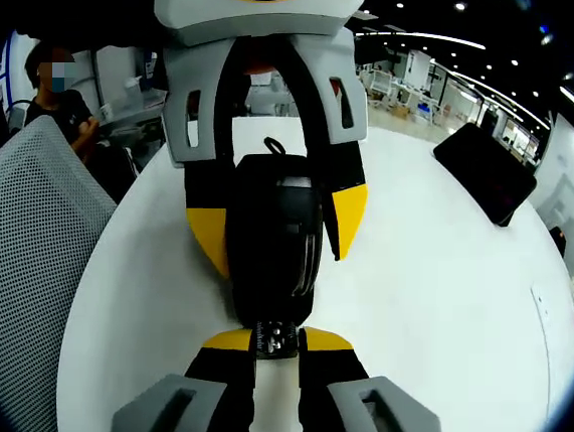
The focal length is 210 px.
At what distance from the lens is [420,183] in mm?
275

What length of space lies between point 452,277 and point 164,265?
0.271 metres

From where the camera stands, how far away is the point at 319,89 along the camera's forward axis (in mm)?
87

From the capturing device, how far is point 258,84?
1.073 meters

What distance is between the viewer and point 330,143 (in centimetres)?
9.9

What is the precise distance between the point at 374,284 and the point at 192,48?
19.6 centimetres

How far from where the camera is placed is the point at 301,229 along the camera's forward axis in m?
0.087

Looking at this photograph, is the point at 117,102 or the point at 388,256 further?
the point at 117,102

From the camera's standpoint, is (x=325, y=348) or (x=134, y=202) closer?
(x=325, y=348)

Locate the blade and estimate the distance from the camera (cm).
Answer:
[275, 337], 10.8 cm

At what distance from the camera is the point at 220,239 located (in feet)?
0.348

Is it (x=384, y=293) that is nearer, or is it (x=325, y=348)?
(x=325, y=348)

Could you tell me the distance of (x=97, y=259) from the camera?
146mm

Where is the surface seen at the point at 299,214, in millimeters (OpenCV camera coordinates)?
(5, 0, 88)

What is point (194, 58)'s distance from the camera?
72 millimetres

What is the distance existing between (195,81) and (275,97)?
3.502 ft

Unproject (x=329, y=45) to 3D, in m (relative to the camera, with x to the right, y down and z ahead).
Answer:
(0.021, -0.081, 0.077)

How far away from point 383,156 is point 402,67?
5.265 meters
